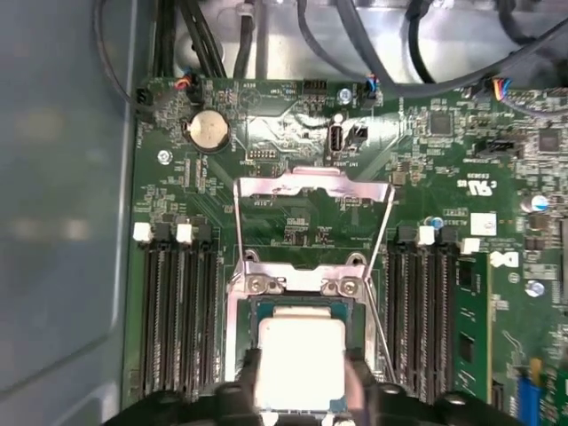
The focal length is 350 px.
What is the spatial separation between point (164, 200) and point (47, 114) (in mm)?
72

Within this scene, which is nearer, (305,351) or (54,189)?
(54,189)

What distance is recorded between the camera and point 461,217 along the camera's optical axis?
184 millimetres

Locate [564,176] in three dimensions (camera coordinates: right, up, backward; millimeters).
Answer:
(150, 22, -185)

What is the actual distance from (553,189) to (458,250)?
66mm

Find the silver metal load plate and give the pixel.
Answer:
[311, 184]

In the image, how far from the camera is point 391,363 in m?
0.177

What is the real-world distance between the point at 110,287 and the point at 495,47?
249 mm

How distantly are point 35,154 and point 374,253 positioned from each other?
0.490 ft

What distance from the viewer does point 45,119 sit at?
119 millimetres

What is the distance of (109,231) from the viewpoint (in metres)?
0.167

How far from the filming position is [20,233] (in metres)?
0.110

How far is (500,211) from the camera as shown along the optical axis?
18.4cm

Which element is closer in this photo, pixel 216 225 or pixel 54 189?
pixel 54 189

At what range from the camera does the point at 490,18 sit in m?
0.205

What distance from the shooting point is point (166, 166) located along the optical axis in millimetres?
186

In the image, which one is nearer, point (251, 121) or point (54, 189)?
point (54, 189)

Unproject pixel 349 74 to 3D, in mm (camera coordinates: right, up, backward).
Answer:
(37, 78, -193)

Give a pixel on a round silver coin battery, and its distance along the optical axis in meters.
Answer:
[206,132], 0.181 meters
